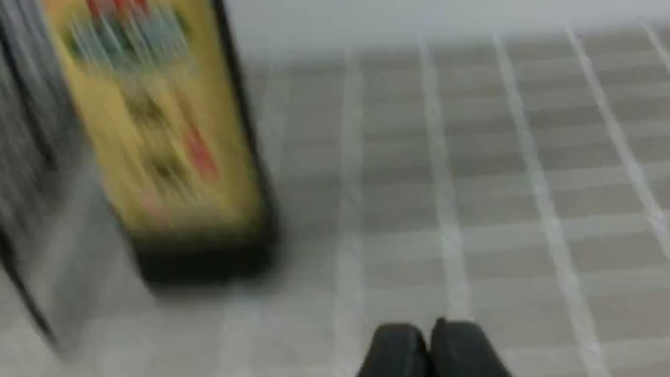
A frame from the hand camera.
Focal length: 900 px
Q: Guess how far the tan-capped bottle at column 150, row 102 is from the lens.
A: The tan-capped bottle at column 150, row 102 sits about 14.3 inches away.
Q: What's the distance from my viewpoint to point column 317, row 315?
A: I'd estimate 16.2 inches.
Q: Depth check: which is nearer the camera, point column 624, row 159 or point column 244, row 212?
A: Looks like point column 244, row 212.
